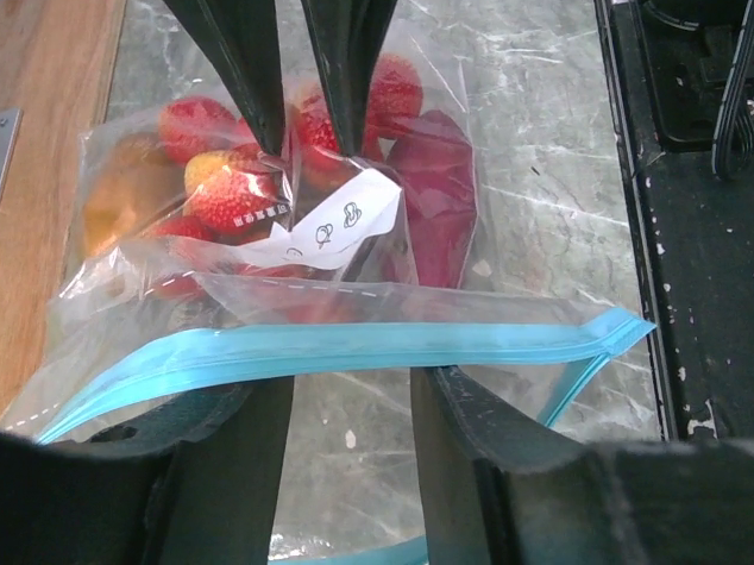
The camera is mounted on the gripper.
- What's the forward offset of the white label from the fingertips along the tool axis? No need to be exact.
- roughly 2 in
